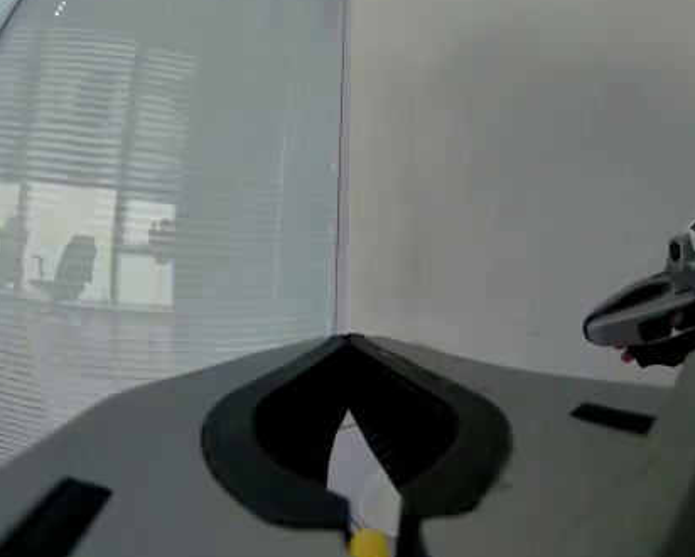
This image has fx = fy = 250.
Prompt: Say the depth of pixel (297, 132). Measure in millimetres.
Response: The camera is 571 mm from pixel (297, 132).

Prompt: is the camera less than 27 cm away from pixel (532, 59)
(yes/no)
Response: no

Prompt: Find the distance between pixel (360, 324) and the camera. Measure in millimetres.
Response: I'd say 716 mm.

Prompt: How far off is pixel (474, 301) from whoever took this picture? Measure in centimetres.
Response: Depth: 65.7 cm.

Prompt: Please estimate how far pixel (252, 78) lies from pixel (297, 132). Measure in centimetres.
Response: Looks like 19.0 cm.

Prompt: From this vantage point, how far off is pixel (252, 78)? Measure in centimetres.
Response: 48.7 cm, roughly.

